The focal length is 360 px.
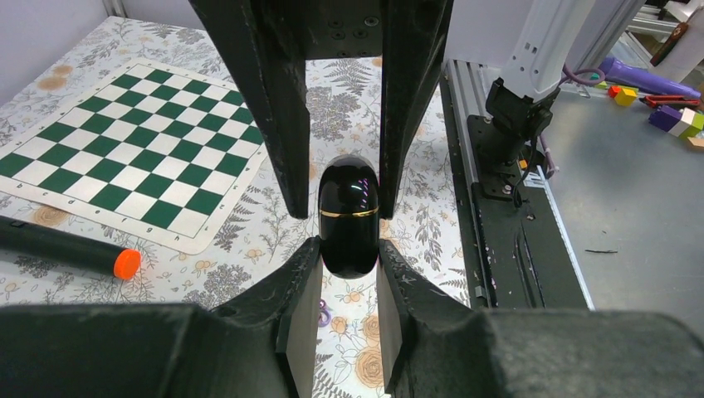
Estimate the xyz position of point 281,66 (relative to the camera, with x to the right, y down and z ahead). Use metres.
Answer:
(-0.027, -0.050, 0.131)

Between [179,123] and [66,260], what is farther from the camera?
[179,123]

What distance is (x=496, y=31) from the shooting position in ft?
2.485

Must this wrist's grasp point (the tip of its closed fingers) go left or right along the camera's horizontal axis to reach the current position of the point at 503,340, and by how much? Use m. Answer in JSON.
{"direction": "right", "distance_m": 0.016}

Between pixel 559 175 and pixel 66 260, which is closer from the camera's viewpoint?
pixel 66 260

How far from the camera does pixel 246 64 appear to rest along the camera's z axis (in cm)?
12.0

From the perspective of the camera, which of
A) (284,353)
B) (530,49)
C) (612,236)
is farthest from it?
(612,236)

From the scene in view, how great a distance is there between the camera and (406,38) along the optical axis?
0.110 meters

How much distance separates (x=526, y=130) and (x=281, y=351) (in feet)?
1.748

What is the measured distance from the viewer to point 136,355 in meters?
0.031

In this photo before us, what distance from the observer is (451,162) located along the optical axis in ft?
1.939

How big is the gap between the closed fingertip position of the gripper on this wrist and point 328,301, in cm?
27.8

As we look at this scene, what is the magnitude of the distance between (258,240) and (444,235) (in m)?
0.248

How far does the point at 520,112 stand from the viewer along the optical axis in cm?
48.8

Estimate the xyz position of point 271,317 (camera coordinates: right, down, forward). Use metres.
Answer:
(-0.016, 0.022, 0.069)

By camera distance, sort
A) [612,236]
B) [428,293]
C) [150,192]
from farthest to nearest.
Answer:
[612,236]
[150,192]
[428,293]

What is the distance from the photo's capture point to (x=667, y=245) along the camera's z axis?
0.528 meters

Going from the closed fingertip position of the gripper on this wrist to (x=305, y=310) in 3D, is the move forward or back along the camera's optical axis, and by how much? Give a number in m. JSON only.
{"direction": "back", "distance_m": 0.060}

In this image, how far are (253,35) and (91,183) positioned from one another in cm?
47.7

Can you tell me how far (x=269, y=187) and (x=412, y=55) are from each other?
416 mm

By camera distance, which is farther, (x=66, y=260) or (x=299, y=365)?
(x=66, y=260)

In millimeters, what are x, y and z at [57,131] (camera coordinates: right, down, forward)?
(-437, -105, 521)

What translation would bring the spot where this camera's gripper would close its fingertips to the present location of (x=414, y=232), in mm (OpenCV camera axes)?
(85, 22, 338)

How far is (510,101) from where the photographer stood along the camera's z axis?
0.492 metres

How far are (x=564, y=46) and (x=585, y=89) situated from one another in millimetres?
476

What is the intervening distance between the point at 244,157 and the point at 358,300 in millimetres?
275

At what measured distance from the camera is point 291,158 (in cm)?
14.2
